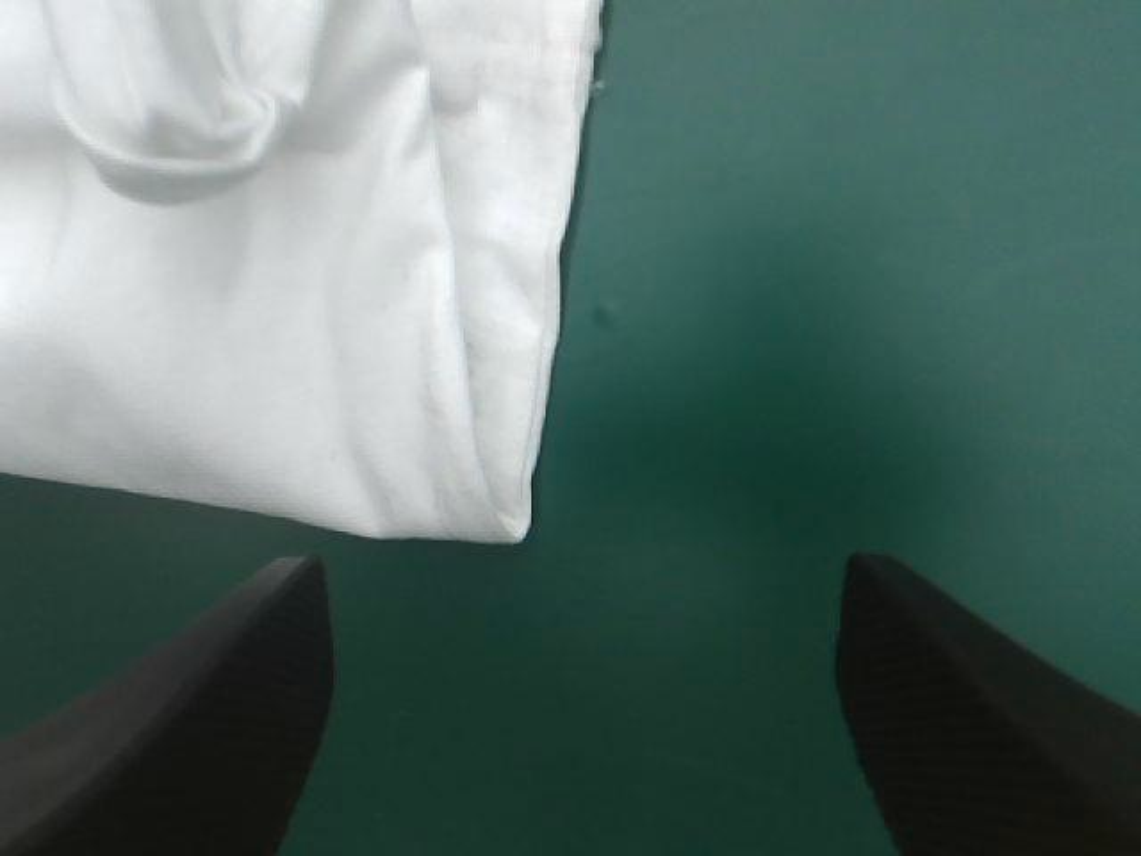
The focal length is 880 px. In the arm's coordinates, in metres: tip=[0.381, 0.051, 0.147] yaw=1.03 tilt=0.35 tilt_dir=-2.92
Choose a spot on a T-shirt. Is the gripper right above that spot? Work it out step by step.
T-shirt: pixel (266, 304)
Going straight down, the gripper lands at: (653, 499)
Gap right in the image ≈ -0.084 m
Gap up in the image ≈ 0.041 m
Image right, in the arm's axes = (cos(yaw), sin(yaw)) = (cos(1.03), sin(1.03)) = (0.515, 0.857)
Image up, in the arm's axes = (-sin(yaw), cos(yaw)) = (-0.857, 0.515)
Move = gap right * image right + gap up * image up = -0.084 * (0.515, 0.857) + 0.041 * (-0.857, 0.515) = (-0.078, -0.051) m
Target = tip + move = (0.381, 0.051) + (-0.078, -0.051) = (0.303, 0.000) m
Length of the move = sqrt((-0.078)^2 + (-0.051)^2) = 0.093 m
Lined up (within 0.02 m)? 0.093 >= 0.02, so no
